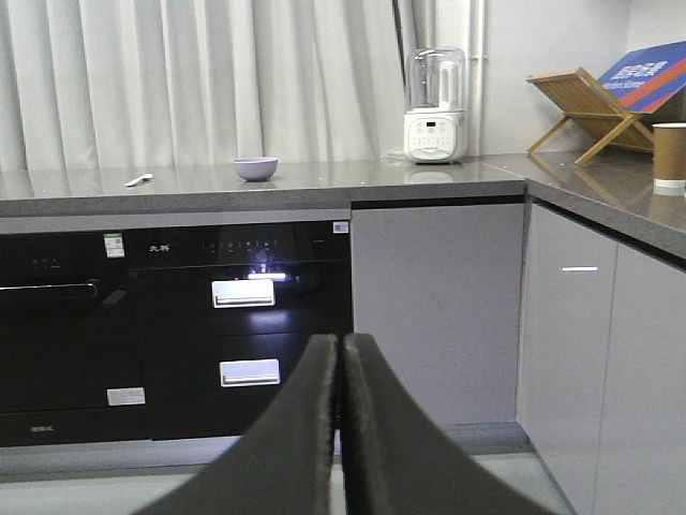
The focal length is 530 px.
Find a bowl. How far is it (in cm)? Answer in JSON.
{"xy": [251, 168], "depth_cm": 146.1}
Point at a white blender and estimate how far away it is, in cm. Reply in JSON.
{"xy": [434, 72], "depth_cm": 175.6}
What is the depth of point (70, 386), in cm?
148.3
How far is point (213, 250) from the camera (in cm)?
140.5
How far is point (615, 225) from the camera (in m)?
0.98
